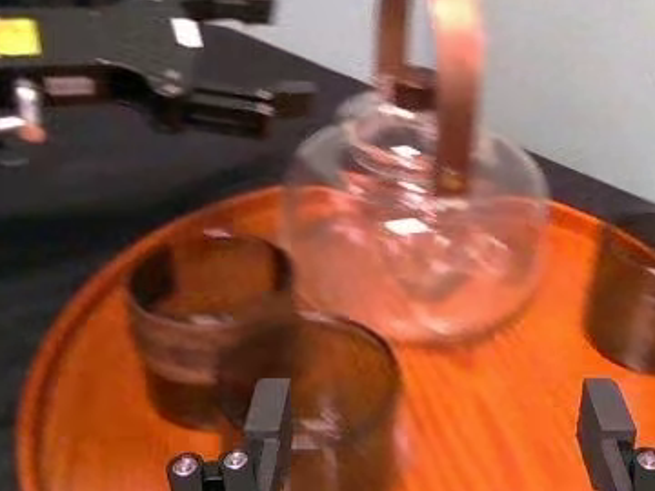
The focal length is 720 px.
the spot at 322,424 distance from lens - 0.30 meters
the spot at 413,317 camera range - 0.34 meters
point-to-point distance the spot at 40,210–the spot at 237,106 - 0.22 meters
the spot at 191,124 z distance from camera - 0.35 meters
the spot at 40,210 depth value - 0.49 meters
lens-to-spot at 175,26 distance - 0.36 meters
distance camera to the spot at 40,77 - 0.34 meters
